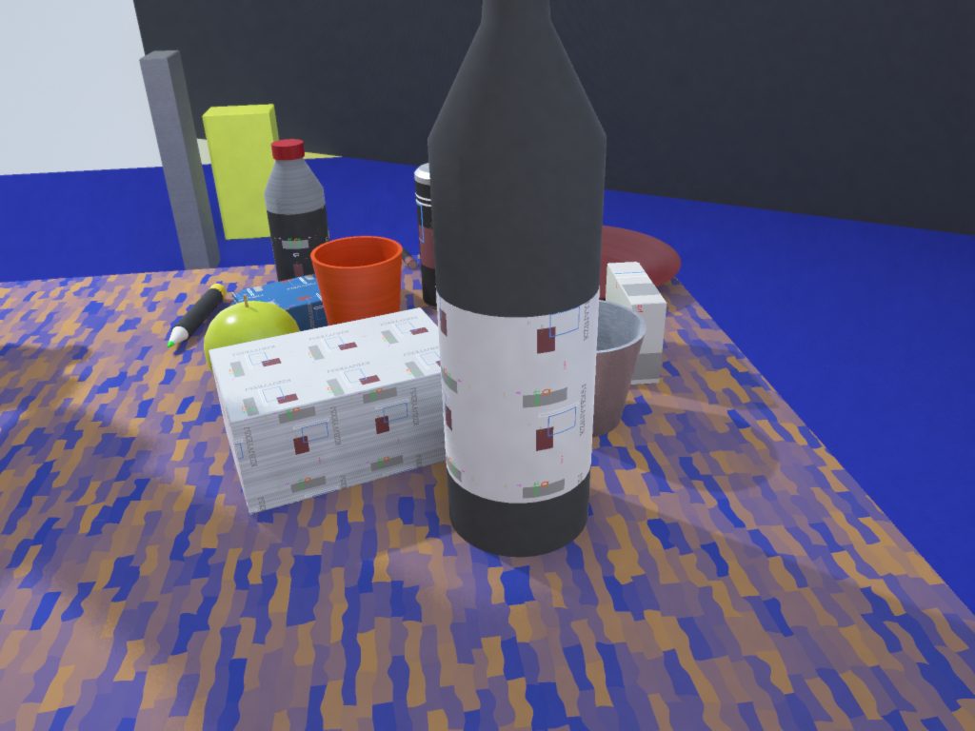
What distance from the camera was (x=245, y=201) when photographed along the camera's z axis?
3.614 metres

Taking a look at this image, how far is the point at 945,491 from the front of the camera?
6.378ft

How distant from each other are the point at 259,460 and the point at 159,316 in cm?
35.2

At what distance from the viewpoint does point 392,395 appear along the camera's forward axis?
1.664 ft

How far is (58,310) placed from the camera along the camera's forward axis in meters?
0.789

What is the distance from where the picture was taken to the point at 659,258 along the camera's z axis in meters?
0.836

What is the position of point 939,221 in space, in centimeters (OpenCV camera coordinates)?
(203.1, -64.8, 355.5)

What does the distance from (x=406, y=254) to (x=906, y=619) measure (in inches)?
24.09

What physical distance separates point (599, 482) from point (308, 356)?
214 mm

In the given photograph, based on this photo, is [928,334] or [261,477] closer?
[261,477]

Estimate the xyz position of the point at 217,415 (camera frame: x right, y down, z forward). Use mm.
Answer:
(-208, 38, 609)

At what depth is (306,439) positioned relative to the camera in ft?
1.624

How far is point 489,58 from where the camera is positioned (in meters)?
0.354

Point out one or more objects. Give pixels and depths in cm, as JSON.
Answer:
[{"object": "box", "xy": [331, 406], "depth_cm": 49.2}, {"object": "cup", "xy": [358, 283], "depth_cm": 60.9}]

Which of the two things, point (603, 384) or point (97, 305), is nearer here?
point (603, 384)

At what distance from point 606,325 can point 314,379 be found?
22.2 centimetres

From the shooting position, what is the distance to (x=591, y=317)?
41.3cm

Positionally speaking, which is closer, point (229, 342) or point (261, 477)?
point (261, 477)
